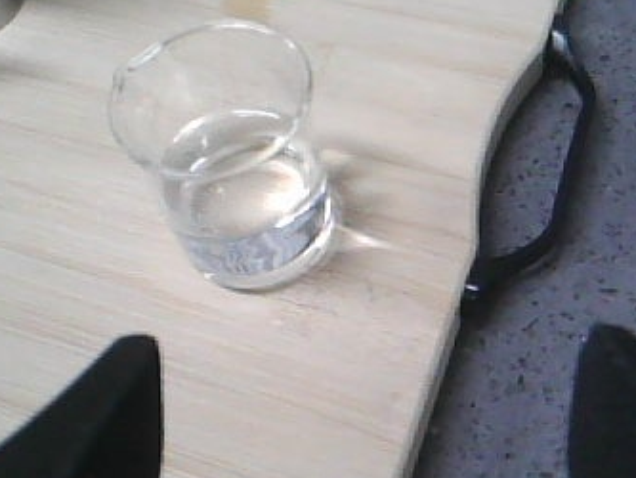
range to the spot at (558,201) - 10.6 in
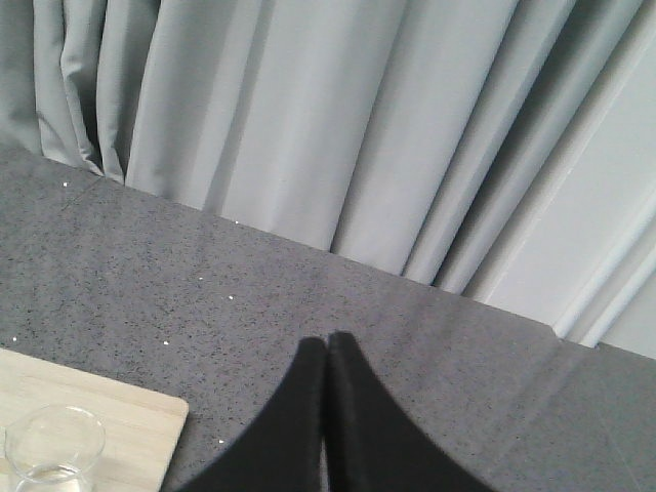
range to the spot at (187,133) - 26.0 in
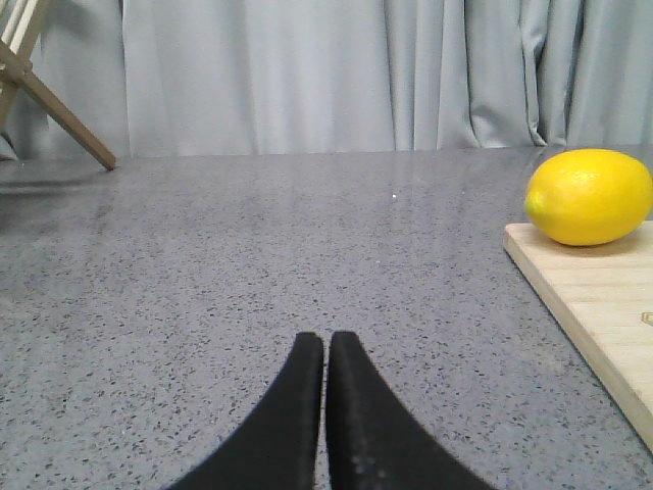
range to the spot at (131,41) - 26.0 in
